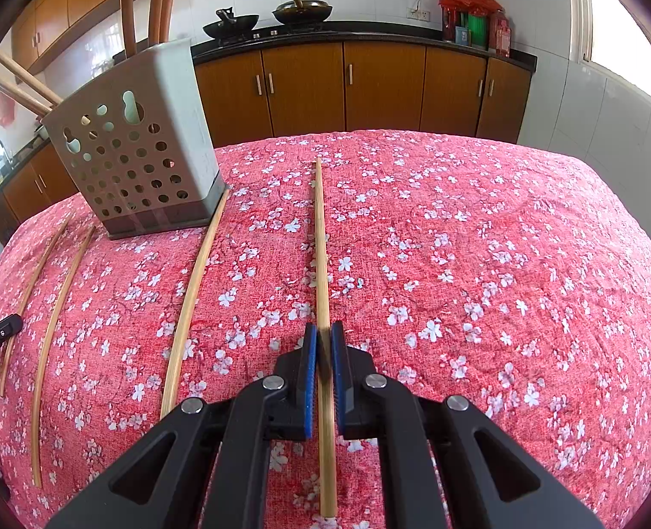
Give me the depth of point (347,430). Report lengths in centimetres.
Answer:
That's 6.4 cm.
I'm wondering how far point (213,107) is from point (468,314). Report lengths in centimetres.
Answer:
Roughly 135.4 cm.
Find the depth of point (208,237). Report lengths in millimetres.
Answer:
About 170 mm from the camera.
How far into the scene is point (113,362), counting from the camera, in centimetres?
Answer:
11.1 cm.
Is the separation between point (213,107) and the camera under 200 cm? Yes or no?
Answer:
yes
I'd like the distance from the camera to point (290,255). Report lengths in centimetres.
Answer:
The depth is 16.1 cm.
